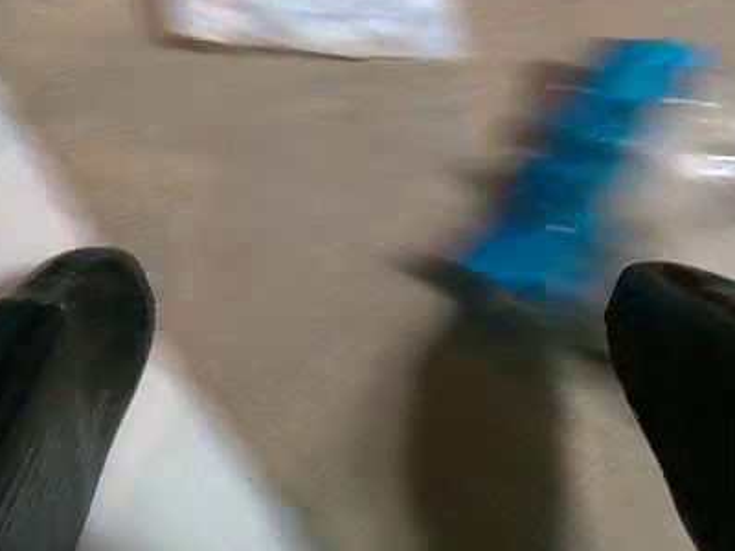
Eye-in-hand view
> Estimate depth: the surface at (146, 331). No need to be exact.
0.10 metres
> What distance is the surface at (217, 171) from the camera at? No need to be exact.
0.14 metres
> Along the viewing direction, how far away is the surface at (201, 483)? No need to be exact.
0.10 metres
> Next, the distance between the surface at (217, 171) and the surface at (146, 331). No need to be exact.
0.05 metres
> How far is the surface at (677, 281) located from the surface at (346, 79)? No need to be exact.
0.09 metres
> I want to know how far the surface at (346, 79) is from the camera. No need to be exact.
0.17 metres
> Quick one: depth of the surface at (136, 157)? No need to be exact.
0.14 metres
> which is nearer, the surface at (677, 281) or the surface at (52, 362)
the surface at (52, 362)
